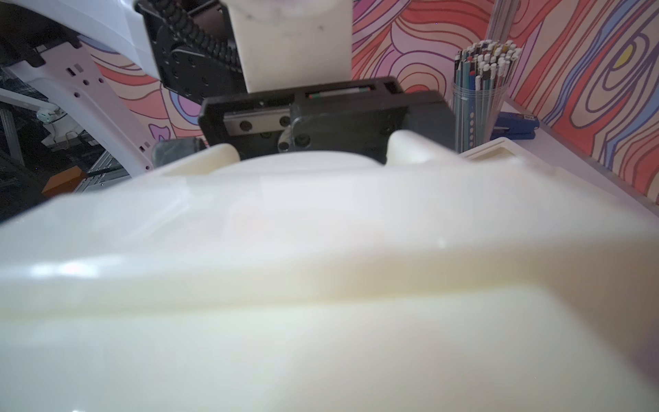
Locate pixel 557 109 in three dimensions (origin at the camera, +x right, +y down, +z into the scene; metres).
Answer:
(0.481, -0.182, 0.466)

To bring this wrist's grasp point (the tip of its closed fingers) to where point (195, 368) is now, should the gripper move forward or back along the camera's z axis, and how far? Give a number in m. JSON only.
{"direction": "back", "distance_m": 0.058}

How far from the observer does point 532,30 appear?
49.2cm

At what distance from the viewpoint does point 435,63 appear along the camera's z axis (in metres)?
0.619

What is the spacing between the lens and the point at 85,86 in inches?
10.95

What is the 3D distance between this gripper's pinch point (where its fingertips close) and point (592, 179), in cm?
58.6

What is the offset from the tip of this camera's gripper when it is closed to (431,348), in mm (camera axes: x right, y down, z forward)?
(14, -33, -65)

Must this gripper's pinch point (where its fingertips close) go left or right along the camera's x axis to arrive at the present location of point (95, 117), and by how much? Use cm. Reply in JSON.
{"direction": "left", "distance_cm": 28.6}

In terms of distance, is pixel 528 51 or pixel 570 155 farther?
pixel 528 51

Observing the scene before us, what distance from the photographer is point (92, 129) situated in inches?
11.85

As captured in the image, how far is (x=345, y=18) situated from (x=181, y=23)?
0.155 metres

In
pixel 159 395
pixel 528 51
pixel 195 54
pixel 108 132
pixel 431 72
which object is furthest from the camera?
pixel 431 72

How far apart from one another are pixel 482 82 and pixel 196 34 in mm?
390

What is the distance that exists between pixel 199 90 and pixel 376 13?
1.758 feet

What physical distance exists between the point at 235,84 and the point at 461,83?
1.206 feet

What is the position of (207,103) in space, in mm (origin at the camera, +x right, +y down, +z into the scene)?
(-49, -41, 101)

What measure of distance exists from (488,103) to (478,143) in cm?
7.2

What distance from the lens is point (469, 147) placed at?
43.4 cm

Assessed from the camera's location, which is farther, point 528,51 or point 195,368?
point 528,51

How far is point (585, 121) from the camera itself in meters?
0.423

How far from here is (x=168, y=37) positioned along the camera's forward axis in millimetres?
172

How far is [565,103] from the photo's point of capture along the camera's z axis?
452 mm

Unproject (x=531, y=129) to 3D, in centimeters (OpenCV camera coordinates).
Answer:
(43.5, -14.6, 47.4)

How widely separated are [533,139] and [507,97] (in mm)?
152

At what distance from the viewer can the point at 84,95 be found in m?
0.279

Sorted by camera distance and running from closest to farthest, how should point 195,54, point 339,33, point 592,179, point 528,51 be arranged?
point 339,33
point 195,54
point 592,179
point 528,51

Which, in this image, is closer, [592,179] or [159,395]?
[159,395]
